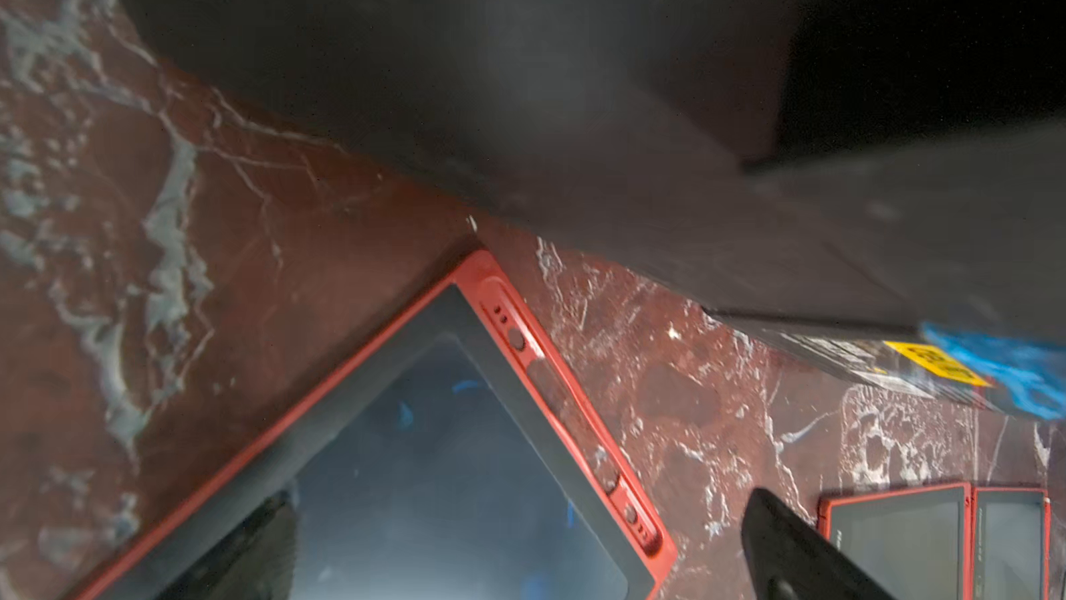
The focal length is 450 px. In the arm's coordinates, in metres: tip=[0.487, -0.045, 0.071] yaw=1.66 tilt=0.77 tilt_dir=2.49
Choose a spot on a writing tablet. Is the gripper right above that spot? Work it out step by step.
Writing tablet: pixel (434, 515)
Spot straight below the gripper: (436, 447)
Gap right in the image ≈ -0.001 m
Gap up in the image ≈ -0.018 m
Image right, in the arm's axes = (cos(yaw), sin(yaw)) = (cos(1.66), sin(1.66)) = (-0.089, 0.996)
Image up, in the arm's axes = (-sin(yaw), cos(yaw)) = (-0.996, -0.089)
Move = gap right * image right + gap up * image up = -0.001 * (-0.089, 0.996) + (-0.018) * (-0.996, -0.089) = (0.018, 0.001) m
New position = tip + move = (0.487, -0.045) + (0.018, 0.001) = (0.505, -0.044) m
Length of the move = sqrt(0.018^2 + 0.001^2) = 0.018 m
Lined up (within 0.02 m)? 0.018 < 0.02, so yes
